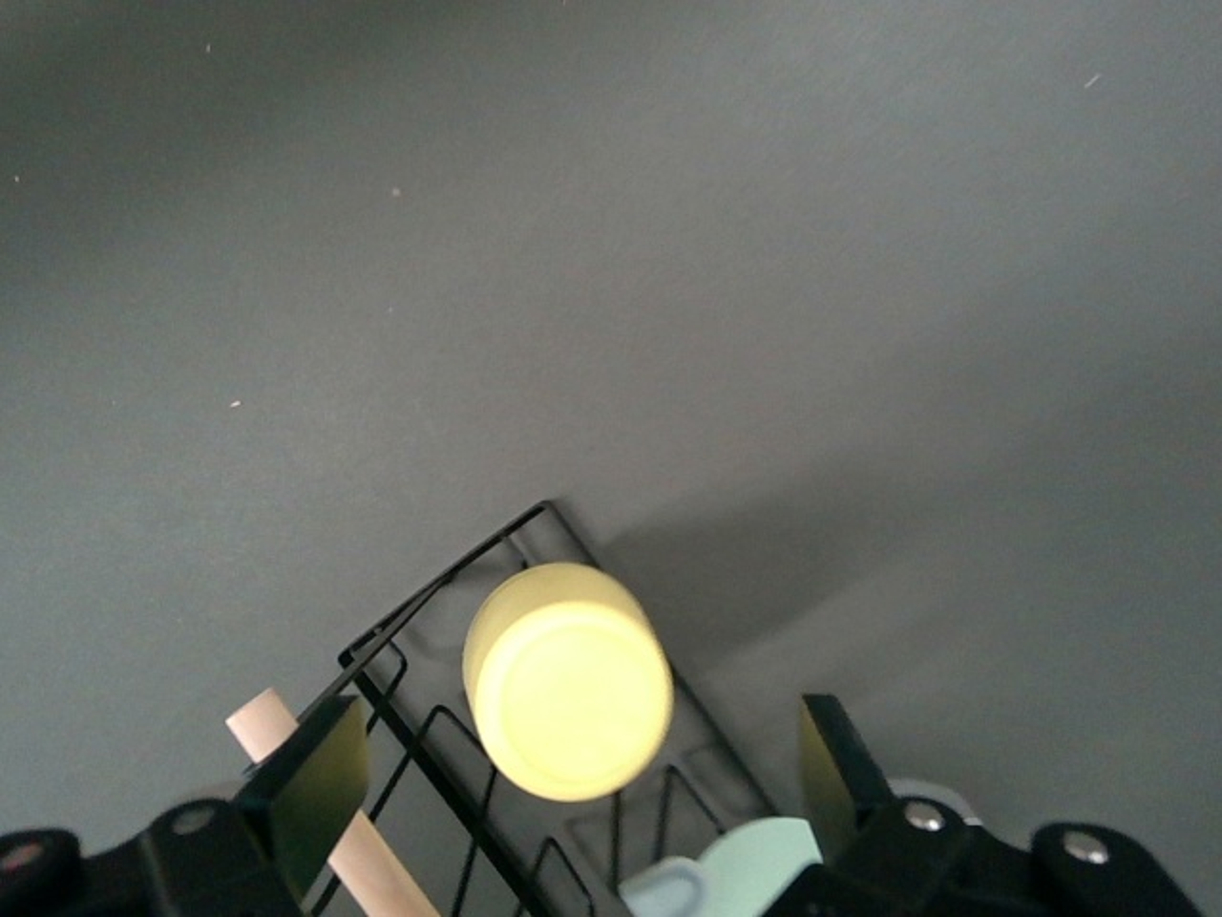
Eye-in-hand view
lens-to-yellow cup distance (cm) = 21
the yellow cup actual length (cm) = 8
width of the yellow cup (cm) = 6
